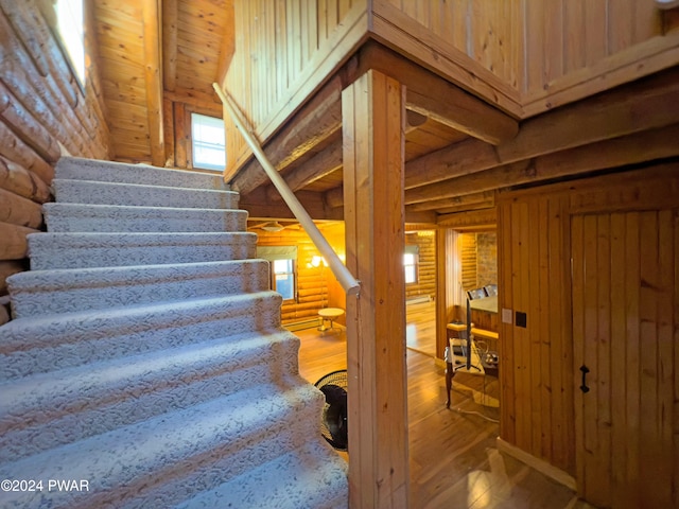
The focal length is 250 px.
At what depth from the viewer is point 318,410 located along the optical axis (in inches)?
45.7

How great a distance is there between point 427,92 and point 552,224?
2.06 meters

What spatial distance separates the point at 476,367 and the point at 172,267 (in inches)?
150

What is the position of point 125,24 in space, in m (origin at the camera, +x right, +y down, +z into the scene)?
(-2.59, -2.79, 3.07)

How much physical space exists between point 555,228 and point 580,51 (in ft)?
5.00

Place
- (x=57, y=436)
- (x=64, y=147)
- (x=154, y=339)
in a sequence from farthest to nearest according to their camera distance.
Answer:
(x=64, y=147)
(x=154, y=339)
(x=57, y=436)

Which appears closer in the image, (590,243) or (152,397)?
(152,397)

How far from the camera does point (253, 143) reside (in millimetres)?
1727

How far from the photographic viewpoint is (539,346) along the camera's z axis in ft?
7.83

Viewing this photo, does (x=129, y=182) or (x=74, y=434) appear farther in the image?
(x=129, y=182)

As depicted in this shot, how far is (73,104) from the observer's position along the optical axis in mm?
2082

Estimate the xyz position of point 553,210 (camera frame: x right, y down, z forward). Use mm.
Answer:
(1901, -392, 2250)

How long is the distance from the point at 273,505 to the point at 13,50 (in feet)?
7.45

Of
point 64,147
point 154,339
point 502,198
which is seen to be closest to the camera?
point 154,339

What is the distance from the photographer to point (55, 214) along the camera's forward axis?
1.43 metres

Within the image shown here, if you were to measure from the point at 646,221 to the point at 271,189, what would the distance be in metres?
3.11

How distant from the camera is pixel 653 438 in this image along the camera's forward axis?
5.98 feet

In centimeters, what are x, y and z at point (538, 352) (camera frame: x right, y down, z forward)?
(188, 93, 240)

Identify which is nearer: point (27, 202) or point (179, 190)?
point (27, 202)

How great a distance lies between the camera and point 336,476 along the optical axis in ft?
3.17

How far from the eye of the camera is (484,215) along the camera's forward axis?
3795mm

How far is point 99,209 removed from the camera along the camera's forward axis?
5.00 ft

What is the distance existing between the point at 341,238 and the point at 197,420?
5156 mm
